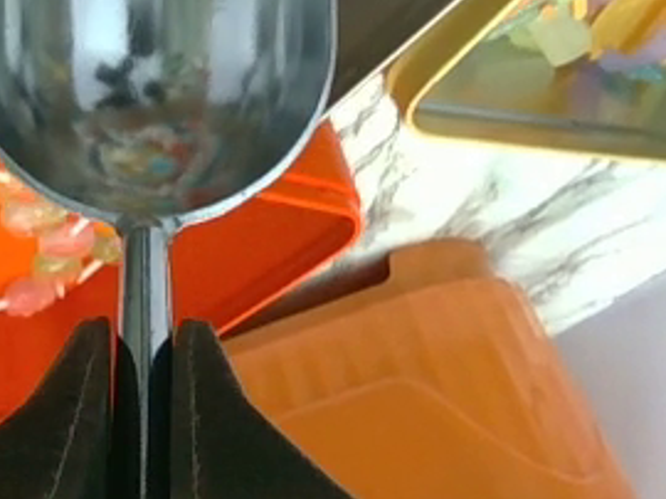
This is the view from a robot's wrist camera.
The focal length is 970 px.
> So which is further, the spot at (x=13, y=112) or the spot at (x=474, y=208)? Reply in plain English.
Of the spot at (x=13, y=112) and the spot at (x=474, y=208), the one with the larger depth is the spot at (x=474, y=208).
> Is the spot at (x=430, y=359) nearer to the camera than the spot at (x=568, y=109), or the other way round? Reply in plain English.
The nearer to the camera, of the spot at (x=568, y=109) and the spot at (x=430, y=359), is the spot at (x=568, y=109).
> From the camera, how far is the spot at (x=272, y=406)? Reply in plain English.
The image puts the spot at (x=272, y=406) at a depth of 46.0 cm.
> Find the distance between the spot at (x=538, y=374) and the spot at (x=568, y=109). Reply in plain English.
Straight-line distance, the spot at (x=538, y=374) to the spot at (x=568, y=109): 17.7 cm.
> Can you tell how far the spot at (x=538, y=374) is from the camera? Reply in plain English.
The distance between the lens and the spot at (x=538, y=374) is 46.6 cm.
